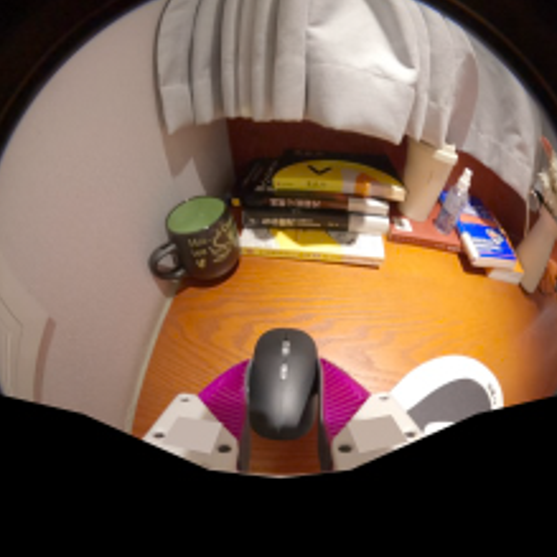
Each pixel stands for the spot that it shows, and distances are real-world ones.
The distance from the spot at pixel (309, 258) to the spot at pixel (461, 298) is 27 cm.
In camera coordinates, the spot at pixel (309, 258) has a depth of 32 cm.
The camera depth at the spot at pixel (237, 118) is 35 cm.
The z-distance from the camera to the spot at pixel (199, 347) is 25 cm.
